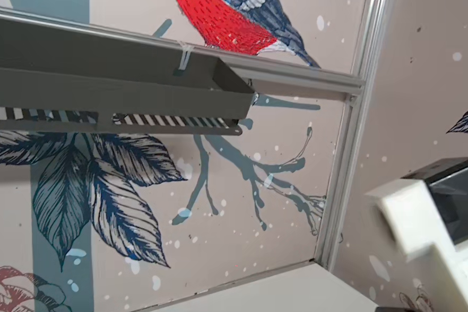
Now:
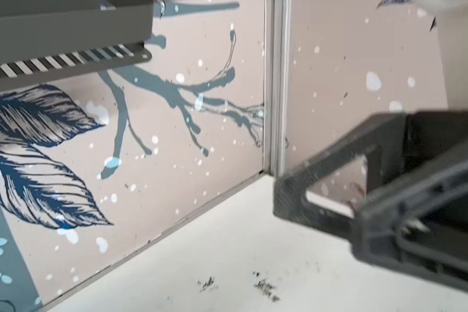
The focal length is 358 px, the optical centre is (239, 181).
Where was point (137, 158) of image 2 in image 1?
[205, 215]
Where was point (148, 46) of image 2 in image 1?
[240, 124]
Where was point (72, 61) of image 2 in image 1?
[183, 122]
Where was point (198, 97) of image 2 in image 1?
[268, 176]
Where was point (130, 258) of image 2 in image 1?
[177, 303]
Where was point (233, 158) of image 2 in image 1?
[287, 239]
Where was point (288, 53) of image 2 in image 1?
[357, 157]
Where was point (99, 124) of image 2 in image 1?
[183, 178]
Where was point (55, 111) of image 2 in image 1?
[154, 159]
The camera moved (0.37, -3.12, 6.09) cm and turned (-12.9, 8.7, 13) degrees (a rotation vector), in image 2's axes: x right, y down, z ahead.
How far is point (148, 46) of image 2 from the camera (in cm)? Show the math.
Match in image 1: (240, 124)
Lens distortion: small, but non-square pixels can throw off triangulation
Estimated depth ≈ 58.4 cm
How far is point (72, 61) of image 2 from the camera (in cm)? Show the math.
Match in image 1: (183, 122)
Lens distortion: small, but non-square pixels can throw off triangulation
Estimated depth ≈ 36.6 cm
